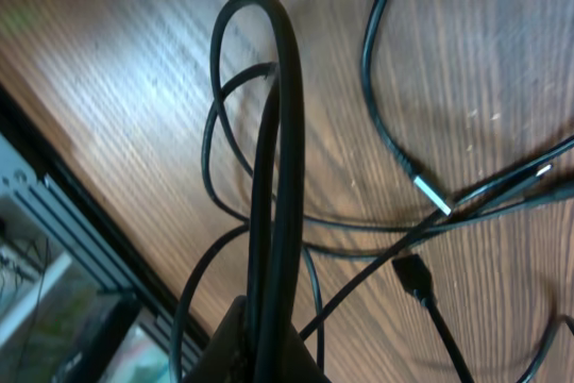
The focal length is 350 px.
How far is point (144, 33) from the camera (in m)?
0.190
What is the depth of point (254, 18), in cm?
17.0
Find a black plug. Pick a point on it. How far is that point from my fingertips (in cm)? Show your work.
Where the fingertips would meet: pixel (257, 314), depth ≈ 9.5 cm
Black plug: pixel (414, 275), depth ≈ 23.5 cm
Ahead = object depth - fingertip depth = 23.5 - 9.5 = 14.0 cm
Right of the fingertips ≈ 10.6 cm
Down from the fingertips ≈ 2.3 cm
Distance = √(ahead² + right² + down²) = √(14.0² + 10.6² + 2.3²) = 17.7 cm
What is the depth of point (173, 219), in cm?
28.0
